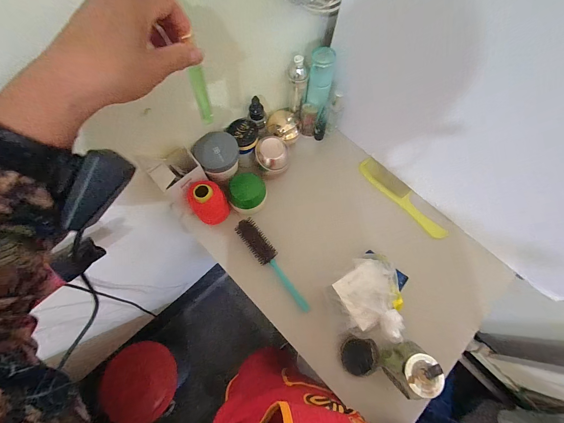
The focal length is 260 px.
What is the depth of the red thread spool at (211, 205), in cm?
45.5
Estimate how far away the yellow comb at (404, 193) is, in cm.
52.9
